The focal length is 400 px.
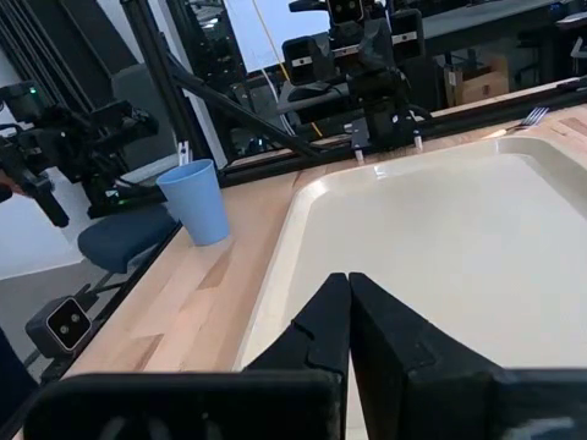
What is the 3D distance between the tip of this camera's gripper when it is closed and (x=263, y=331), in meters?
0.26

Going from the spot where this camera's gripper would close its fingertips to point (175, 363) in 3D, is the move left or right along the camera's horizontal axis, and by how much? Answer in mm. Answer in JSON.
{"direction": "left", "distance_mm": 126}

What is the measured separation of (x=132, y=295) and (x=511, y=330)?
0.43 meters

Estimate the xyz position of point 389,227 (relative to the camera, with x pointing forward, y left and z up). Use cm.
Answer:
(47.0, -11.6, -0.9)

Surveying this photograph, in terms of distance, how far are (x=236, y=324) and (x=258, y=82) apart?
11.246 ft

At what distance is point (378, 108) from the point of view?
708 millimetres

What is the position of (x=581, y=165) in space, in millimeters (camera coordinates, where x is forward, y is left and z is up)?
(411, -313, 59)

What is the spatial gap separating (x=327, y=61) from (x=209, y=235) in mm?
300

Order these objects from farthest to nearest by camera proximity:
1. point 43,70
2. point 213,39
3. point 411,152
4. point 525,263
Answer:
point 213,39, point 43,70, point 411,152, point 525,263

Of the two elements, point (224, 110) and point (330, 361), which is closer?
point (330, 361)

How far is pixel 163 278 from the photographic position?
0.54 m

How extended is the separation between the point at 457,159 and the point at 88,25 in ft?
10.47

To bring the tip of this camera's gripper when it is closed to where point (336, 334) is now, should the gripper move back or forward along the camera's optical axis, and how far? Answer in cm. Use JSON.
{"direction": "back", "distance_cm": 3.9}

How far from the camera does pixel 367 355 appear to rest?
0.08 metres

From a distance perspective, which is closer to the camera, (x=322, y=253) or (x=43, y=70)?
(x=322, y=253)

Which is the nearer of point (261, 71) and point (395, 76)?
point (395, 76)

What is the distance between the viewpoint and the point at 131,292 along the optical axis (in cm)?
52.5

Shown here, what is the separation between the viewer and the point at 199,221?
566 mm

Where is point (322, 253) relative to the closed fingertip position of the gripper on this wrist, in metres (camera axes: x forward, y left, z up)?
(0.357, -0.018, -0.021)

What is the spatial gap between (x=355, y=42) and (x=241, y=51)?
303.6 centimetres

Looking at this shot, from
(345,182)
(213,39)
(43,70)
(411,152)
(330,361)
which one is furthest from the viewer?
(213,39)

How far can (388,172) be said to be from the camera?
0.60 m

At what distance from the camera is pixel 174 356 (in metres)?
0.38

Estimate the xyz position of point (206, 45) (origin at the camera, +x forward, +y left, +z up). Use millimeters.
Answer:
(3593, 779, 1564)

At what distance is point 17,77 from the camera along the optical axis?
2.78 m

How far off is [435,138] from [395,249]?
0.37 meters

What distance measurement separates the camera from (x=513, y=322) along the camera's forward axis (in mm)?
294
